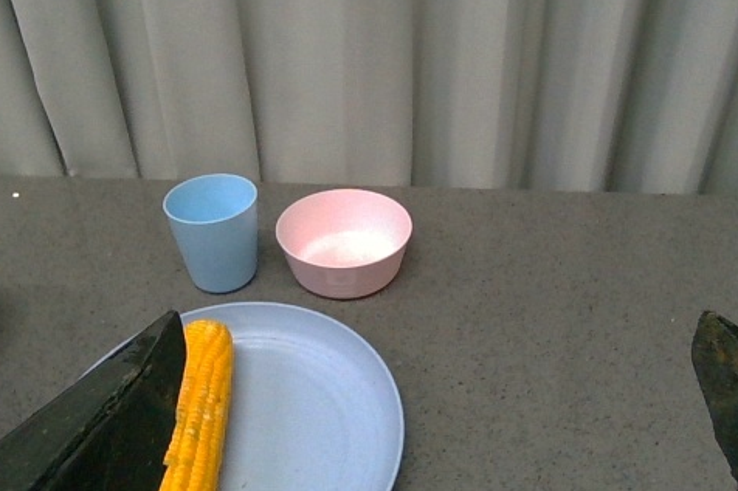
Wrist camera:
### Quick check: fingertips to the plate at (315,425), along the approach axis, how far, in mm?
202 mm

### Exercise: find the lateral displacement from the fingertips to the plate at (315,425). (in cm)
left 4.9 cm

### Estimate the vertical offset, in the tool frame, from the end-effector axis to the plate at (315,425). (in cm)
down 27.4 cm

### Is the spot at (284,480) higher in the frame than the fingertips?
no

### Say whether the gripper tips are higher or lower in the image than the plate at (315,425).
higher

